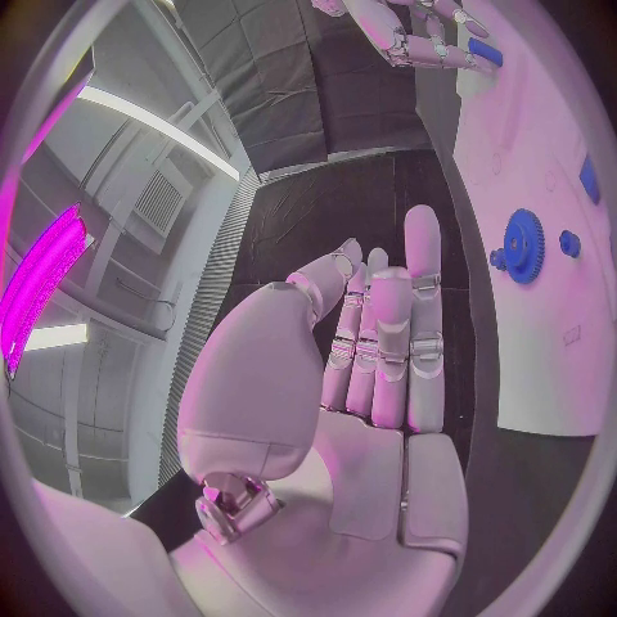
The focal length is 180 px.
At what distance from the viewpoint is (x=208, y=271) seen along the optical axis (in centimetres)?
125.4

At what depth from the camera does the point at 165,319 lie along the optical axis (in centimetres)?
125.3

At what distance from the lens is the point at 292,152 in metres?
1.107

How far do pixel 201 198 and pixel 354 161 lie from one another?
190.7 centimetres

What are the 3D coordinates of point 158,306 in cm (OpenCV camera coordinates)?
(-153.4, -2.9, 135.7)

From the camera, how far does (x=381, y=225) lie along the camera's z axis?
791 millimetres

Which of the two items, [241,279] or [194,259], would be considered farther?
[194,259]

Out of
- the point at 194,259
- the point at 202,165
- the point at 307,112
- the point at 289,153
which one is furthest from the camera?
the point at 202,165

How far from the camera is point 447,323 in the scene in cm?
57.5

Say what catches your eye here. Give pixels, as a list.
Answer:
- gear (523, 246)

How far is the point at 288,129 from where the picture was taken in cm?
95.7

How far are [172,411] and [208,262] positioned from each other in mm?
968

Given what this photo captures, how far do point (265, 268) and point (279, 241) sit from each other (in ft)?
0.542

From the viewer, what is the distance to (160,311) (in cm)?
132.3

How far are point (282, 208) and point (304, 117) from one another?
531mm

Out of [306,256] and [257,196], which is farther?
[257,196]

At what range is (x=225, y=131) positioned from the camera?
191.0 cm

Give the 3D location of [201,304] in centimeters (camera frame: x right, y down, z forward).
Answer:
(-82.9, -3.7, 115.5)
